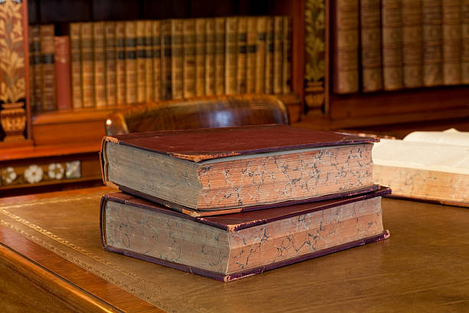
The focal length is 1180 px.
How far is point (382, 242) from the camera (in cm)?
151.3
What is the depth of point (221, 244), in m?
1.349
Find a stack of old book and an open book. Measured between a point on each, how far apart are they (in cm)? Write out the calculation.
Stack of old book: pixel (239, 196), depth ≈ 138.1 cm
Open book: pixel (425, 166), depth ≈ 168.1 cm
Offset in the image plane ≈ 26.9 cm
Depth offset = 168.1 - 138.1 = 30.0 cm
Distance = √(offset in the image plane² + depth offset²) = √(26.9² + 30.0²) = 40.3 cm
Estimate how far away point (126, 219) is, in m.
1.468
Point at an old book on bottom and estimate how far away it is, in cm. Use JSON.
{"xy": [238, 233], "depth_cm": 135.1}
